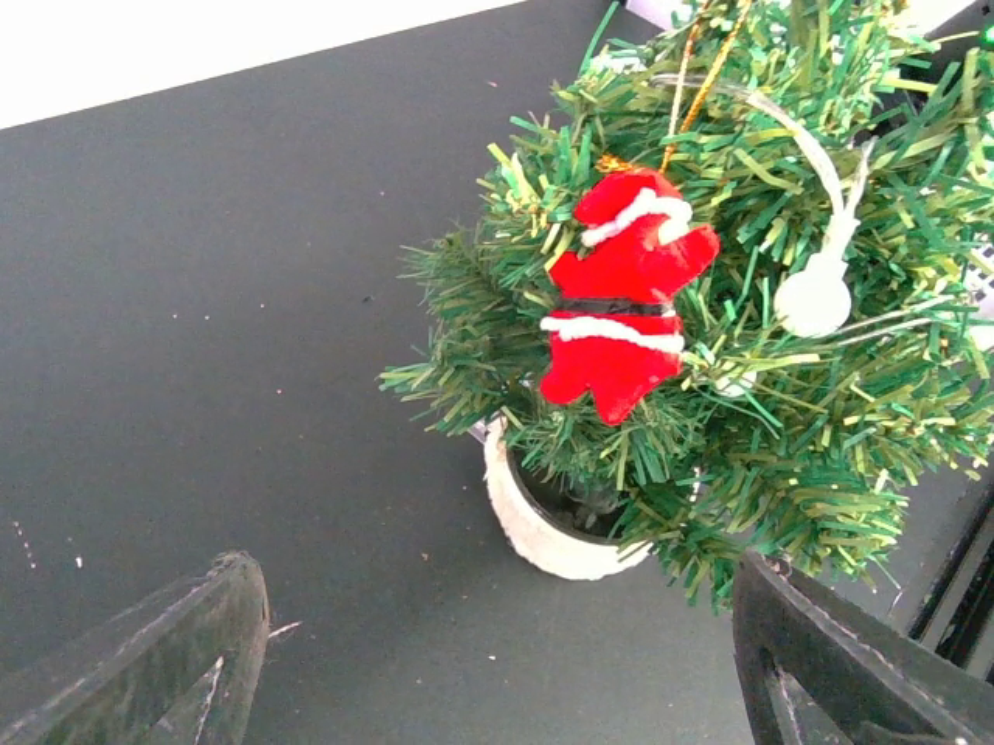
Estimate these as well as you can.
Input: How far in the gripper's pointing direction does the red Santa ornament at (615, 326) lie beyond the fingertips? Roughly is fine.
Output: Looks like 0.06 meters.
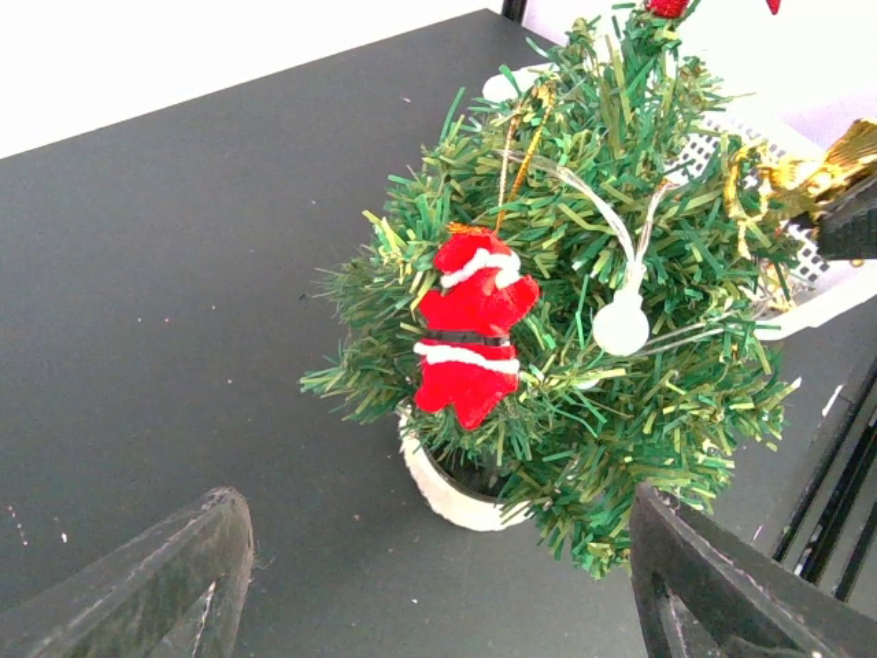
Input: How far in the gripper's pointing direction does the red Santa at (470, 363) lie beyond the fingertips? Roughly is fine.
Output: Looks like 0.06 meters.
